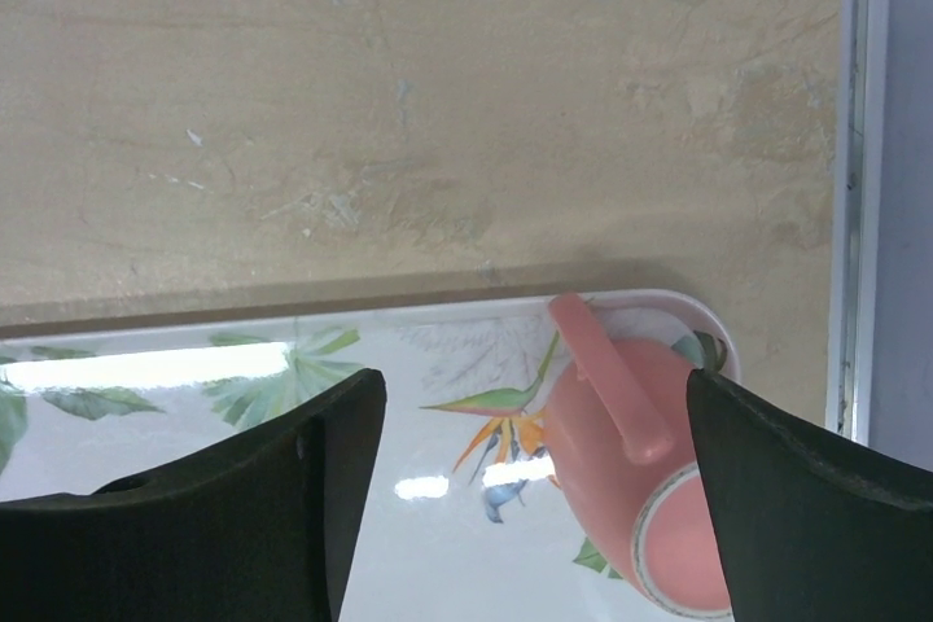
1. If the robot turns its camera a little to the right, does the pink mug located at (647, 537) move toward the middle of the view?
yes
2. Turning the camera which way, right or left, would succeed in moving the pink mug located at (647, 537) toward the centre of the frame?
right
